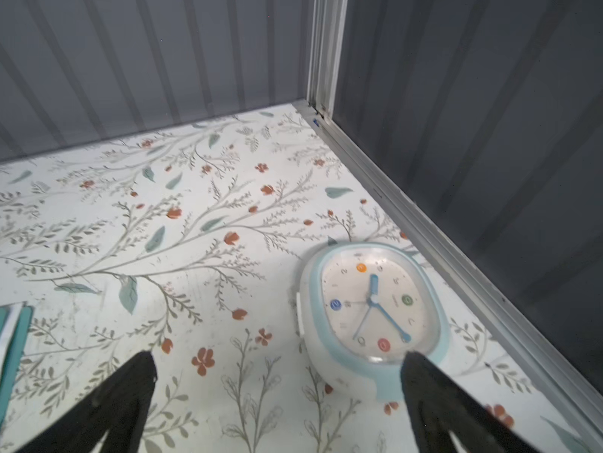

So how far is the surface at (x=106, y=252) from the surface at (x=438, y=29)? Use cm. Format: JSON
{"estimate_cm": 38.4}
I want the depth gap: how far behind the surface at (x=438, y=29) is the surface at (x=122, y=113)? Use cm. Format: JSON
{"estimate_cm": 9.9}
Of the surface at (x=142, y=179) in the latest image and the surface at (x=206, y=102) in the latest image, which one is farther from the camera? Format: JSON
{"estimate": "surface at (x=206, y=102) in the latest image"}
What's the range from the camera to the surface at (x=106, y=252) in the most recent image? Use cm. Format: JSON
{"estimate_cm": 22.9}
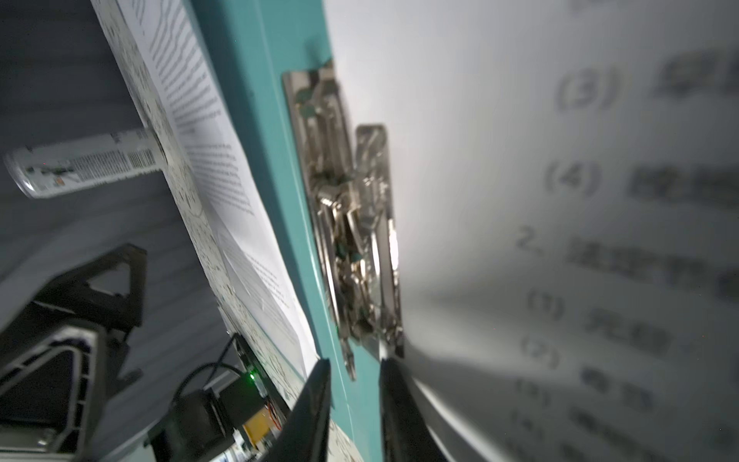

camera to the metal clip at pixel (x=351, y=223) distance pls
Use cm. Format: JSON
{"estimate_cm": 7.4}
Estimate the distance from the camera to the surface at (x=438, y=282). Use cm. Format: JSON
{"estimate_cm": 6.2}
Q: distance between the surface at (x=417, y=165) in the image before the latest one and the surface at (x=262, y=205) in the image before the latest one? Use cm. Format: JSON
{"estimate_cm": 20.3}
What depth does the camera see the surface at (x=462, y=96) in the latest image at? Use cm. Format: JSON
{"estimate_cm": 4.1}
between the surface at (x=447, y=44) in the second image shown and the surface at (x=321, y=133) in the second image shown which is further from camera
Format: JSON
{"estimate": "surface at (x=321, y=133) in the second image shown"}
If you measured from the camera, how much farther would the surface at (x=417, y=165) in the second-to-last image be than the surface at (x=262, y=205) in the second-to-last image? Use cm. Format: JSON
{"estimate_cm": 5.5}
